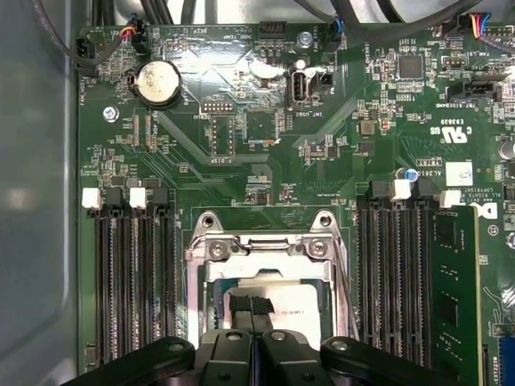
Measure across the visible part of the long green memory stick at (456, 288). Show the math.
Real size ≈ 6.9 cm
Edge pixels: (456, 207), (456, 369)
Size in pixels = 369 − 207 = 162 px
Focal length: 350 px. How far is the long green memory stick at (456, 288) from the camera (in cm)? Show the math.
Distance from the camera = focal length × real size ÷ size in pixels = 350 × 6.9 ÷ 162 = 14.9 cm
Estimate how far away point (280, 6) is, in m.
0.189
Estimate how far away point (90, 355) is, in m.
0.168
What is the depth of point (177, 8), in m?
0.191
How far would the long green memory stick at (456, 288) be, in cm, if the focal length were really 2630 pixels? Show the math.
Distance from the camera = focal length × real size ÷ size in pixels = 2630 × 6.9 ÷ 162 = 112.0 cm
